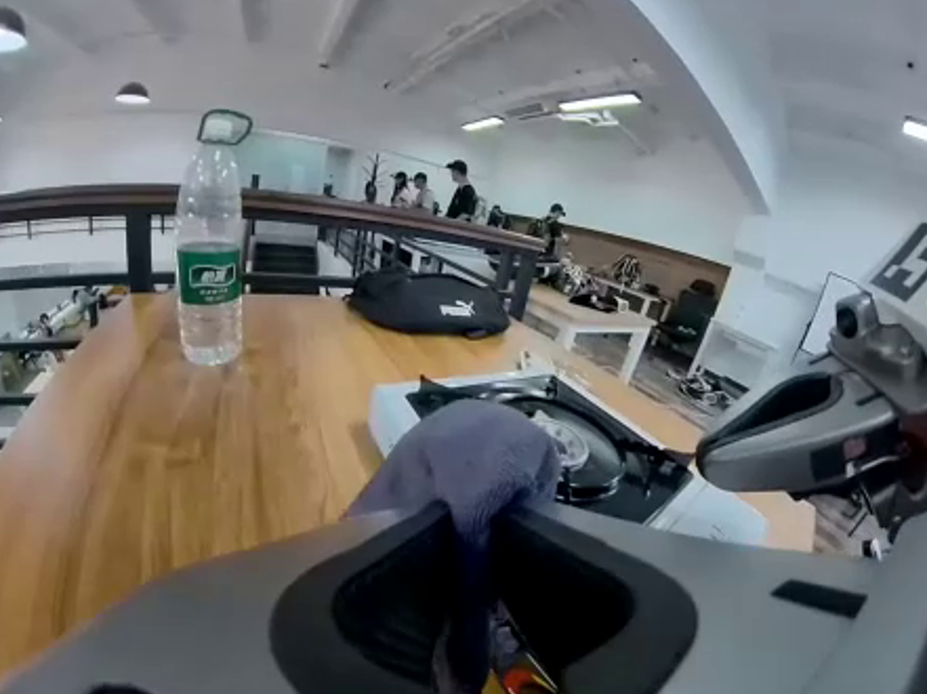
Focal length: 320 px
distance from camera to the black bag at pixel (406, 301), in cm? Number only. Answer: 64.7
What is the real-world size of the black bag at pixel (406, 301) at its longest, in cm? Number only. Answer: 35.6
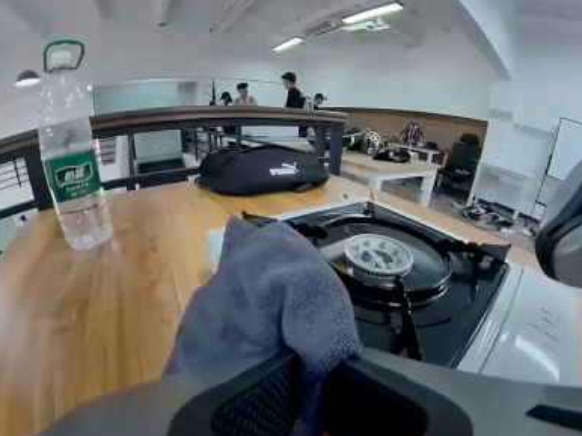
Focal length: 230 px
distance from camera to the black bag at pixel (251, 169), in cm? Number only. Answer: 55.9
